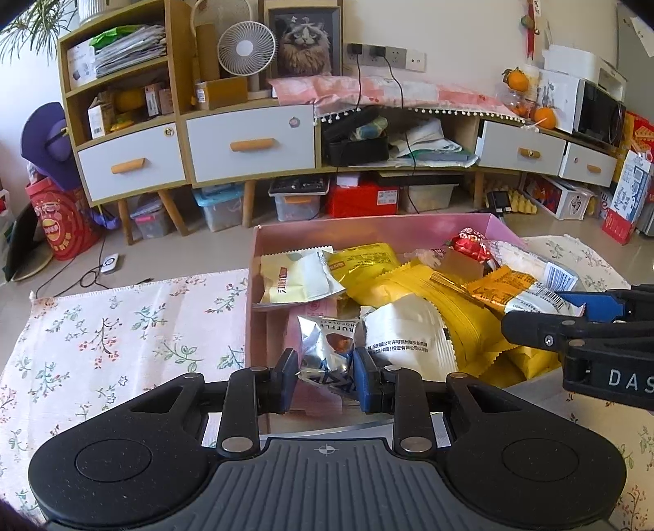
[request] What's the distance to the silver truffle chocolate packet located at (327,347) from the camera position?
(a) 7.0 centimeters
(b) 14.7 centimeters
(c) 1.6 centimeters
(d) 3.3 centimeters
[reply] (b) 14.7 centimeters
[request] Need to know the nearer one: the drawer cabinet located at (245,143) or the flowered tablecloth located at (123,327).
(a) the flowered tablecloth
(b) the drawer cabinet
[reply] (a) the flowered tablecloth
[request] camera to the pink box located at (376,229) distance pls
(a) 27.9 centimeters
(b) 11.5 centimeters
(c) 17.9 centimeters
[reply] (a) 27.9 centimeters
